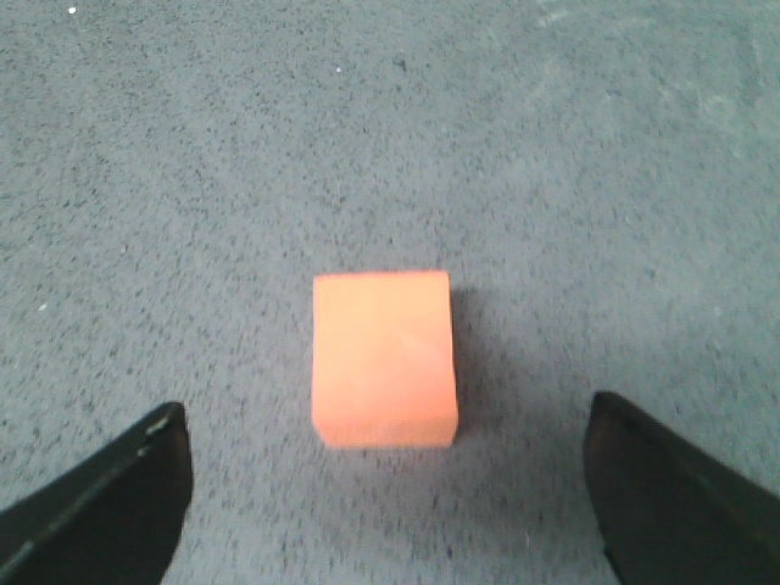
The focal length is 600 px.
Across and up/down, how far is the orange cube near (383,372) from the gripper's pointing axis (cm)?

0.5 centimetres to the left, 5.0 centimetres down

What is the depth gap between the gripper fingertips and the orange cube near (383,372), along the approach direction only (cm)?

About 11.5 centimetres

